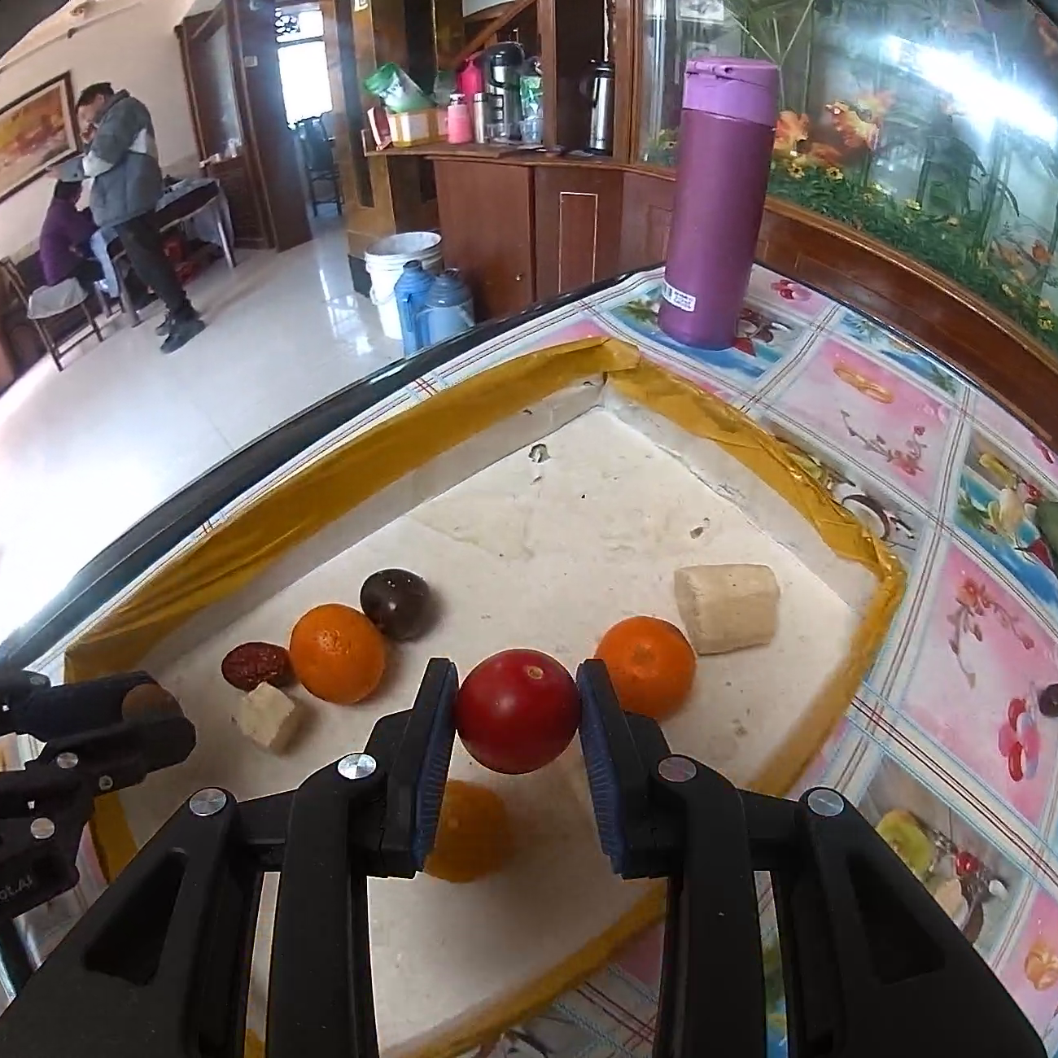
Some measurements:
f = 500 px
[request] On a centred gripper, which side is a bumper pad against the tall purple flask least needed, right or left?
[reply] Left.
[request] Suppose you stand behind the camera facing the same way. Which shoulder, right or left, is the tall purple flask farther from?
[reply] Left.
[request] In a depth map coloured red for near and blue for far, would the tall purple flask be bluer than the red tomato seen at (517, 710)?
[reply] Yes.
[request] Suppose the tall purple flask were placed in the red tomato seen at (517, 710)'s spot. Would it appear smaller in the camera image than it does now?
[reply] No.
